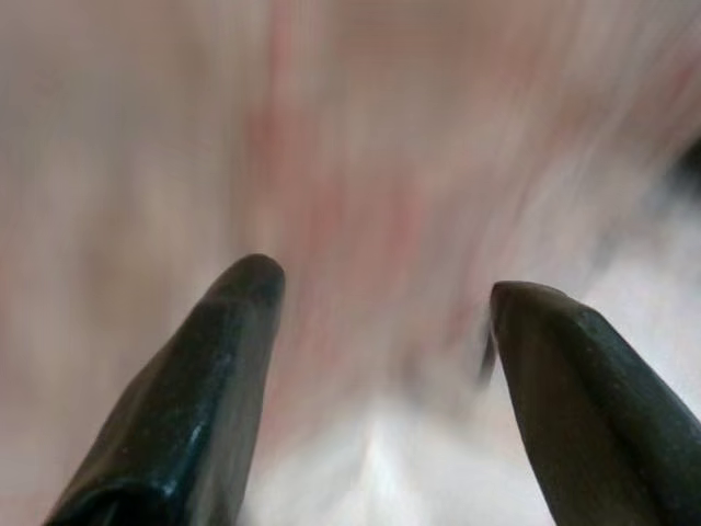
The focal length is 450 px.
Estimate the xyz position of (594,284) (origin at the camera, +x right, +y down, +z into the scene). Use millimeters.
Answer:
(466, 41, 862)

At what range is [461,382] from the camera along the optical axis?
814 mm

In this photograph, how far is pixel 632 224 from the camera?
954 millimetres

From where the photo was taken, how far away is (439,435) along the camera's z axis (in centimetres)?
76.5

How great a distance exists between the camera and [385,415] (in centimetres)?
76.5

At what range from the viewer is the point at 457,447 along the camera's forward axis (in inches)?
29.90

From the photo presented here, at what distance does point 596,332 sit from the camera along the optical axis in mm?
72

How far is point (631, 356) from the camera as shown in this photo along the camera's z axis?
0.067 metres

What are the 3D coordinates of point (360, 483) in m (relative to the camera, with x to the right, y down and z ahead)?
(0.011, 0.348, 0.701)

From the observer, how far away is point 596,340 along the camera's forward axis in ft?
0.227

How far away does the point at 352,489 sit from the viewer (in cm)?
69.5
